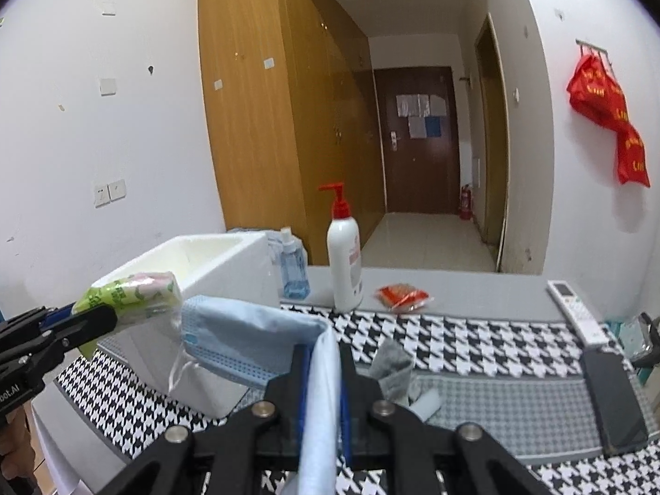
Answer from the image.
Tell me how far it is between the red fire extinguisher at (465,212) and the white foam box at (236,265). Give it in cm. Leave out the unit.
364.2
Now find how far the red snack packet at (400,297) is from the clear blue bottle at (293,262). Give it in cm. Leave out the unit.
19.3
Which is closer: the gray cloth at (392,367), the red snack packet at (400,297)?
gray cloth
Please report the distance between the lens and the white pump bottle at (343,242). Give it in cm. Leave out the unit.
41.1
